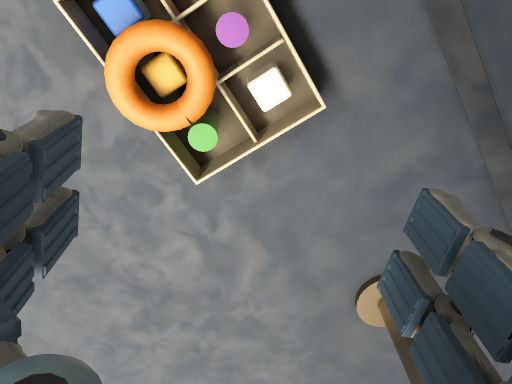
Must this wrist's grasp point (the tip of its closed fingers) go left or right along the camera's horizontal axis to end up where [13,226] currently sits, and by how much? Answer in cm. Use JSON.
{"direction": "left", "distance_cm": 5.6}

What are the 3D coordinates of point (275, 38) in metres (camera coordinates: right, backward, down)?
(0.014, -0.295, -0.113)

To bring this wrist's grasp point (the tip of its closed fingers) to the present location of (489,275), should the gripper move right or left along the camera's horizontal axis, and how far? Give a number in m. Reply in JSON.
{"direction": "right", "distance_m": 0.065}

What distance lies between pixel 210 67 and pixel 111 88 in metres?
0.068

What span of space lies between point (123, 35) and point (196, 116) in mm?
69

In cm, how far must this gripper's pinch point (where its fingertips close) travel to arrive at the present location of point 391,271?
6.2

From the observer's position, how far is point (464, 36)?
12.03 inches

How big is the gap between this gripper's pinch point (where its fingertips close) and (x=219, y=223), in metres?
0.233

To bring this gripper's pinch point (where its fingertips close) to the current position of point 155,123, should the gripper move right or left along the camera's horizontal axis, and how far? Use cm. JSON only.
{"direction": "left", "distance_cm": 6.7}

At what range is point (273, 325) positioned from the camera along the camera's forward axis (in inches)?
17.34

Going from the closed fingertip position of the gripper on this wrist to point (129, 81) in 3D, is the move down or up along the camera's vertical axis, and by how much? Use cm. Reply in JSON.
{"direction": "up", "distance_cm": 8.2}

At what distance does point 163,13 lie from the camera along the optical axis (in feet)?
0.958

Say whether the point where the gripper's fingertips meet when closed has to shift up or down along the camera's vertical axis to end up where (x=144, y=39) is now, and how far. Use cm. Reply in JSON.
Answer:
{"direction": "up", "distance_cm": 10.5}

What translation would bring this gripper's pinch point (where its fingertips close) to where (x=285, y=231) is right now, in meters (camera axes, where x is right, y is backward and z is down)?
(0.032, -0.236, 0.031)

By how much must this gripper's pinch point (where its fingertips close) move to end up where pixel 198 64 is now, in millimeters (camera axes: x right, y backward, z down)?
(-35, -118, -92)

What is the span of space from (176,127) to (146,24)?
0.069m

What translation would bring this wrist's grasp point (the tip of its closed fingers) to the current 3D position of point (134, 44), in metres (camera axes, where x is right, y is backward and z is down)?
(-0.075, -0.108, -0.102)

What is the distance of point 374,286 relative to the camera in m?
0.409

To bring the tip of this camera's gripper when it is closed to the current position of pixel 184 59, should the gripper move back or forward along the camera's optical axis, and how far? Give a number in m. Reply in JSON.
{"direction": "forward", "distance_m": 0.117}

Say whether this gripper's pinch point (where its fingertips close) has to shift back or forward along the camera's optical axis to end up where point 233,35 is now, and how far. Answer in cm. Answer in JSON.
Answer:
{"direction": "forward", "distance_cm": 11.6}
